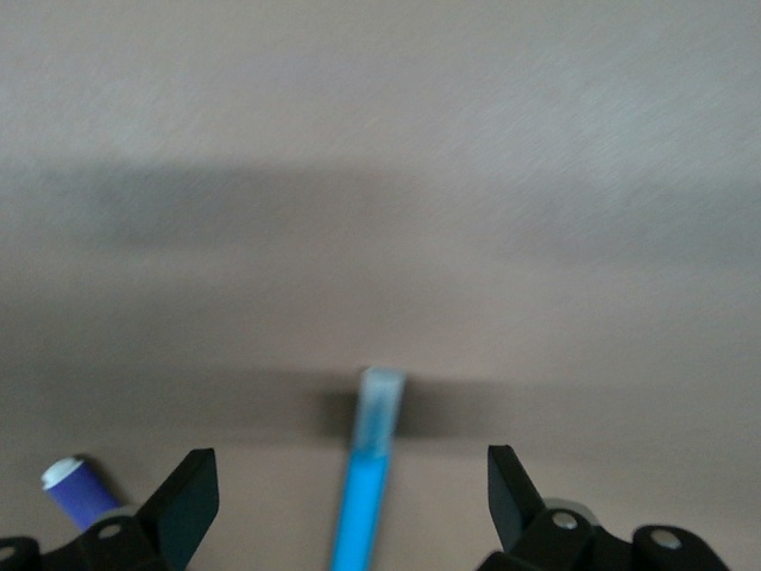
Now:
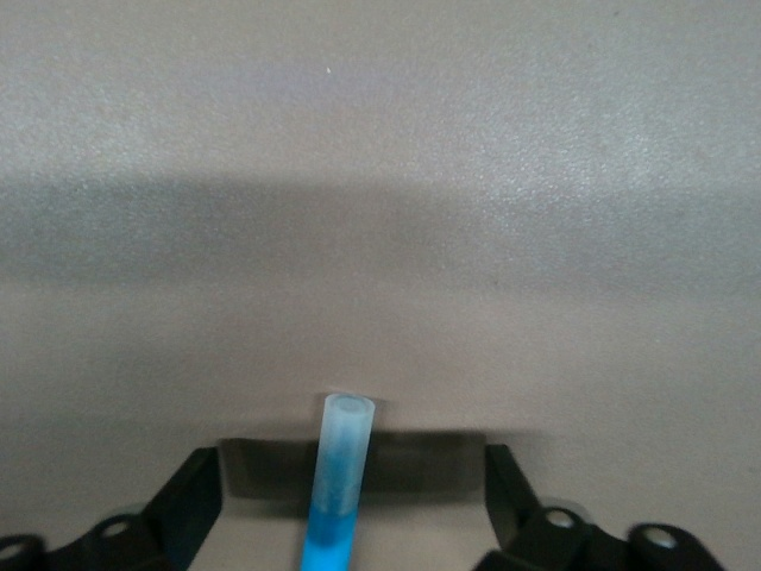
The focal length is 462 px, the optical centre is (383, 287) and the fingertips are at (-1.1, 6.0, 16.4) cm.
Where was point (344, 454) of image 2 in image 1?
[381, 411]
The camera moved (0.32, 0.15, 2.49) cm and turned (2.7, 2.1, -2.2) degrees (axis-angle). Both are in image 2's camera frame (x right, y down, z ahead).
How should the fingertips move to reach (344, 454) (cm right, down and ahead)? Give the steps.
In image 1: (381, 411)
Lens distortion: small
Without the rotation = (381, 411) rotated by (-2.7, -2.1, 2.2) degrees = (359, 434)
Shift in y = 434 − 454 = -20 px
Pixels from centre = 434 − 287 = 147 px
Depth = (focal length × move down − pixels from centre × move ahead) ÷ shift = (462 × 0.15 − 147 × 2.49) ÷ (-20) = (69.3 − 366.03) ÷ (-20) = -296.73 ÷ (-20) = 14.8 cm
Right of the camera = (x − centre x) × depth ÷ focal length = (344 − 383) × 14.8 ÷ 462 = -1.2 cm
Down from the camera = (y − centre y) × depth ÷ focal length = (454 − 287) × 14.8 ÷ 462 = 5.3 cm
Offset = (right, down, depth) − fingertips = (-1.2, 5.3, 14.8) − (-1.1, 6.0, 16.4) = (-0.1, -0.7, -1.6) cm
If I closed now, would that point be between the fingertips? yes
